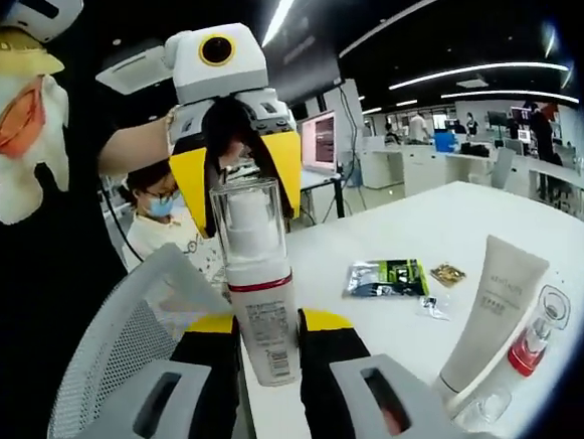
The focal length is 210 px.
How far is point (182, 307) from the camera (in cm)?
27.7
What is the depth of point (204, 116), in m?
0.14
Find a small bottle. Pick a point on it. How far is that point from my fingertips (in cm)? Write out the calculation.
Where the fingertips would meet: at (287, 304), depth ~ 12.8 cm
Small bottle: at (246, 207), depth ~ 7.7 cm
Ahead = object depth - fingertip depth = 7.7 - 12.8 = -5.1 cm
Right of the fingertips ~ -2.0 cm
Down from the fingertips ~ -5.9 cm
Straight-line distance = sqrt(ahead**2 + right**2 + down**2) = sqrt((-5.1)**2 + (-2.0)**2 + (-5.9)**2) = 8.1 cm
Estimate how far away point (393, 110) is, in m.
4.30
